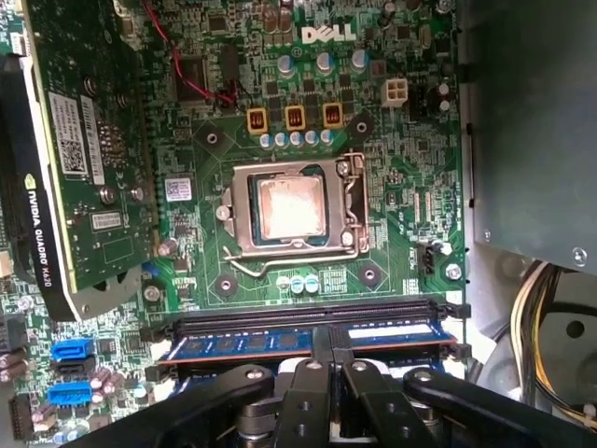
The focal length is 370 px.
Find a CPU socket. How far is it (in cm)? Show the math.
Location: (289, 210)
Edge pixels: (223, 224), (367, 207)
Apparent span = √((367 - 223)² + (224 - 207)²) = 145 px
Real span ≈ 7.3 cm
Depth = focal length × real span / apparent span = 370 × 7.3 / 145 = 18.6 cm
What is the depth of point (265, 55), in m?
0.181
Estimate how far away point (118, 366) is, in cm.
19.7
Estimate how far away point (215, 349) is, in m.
0.173
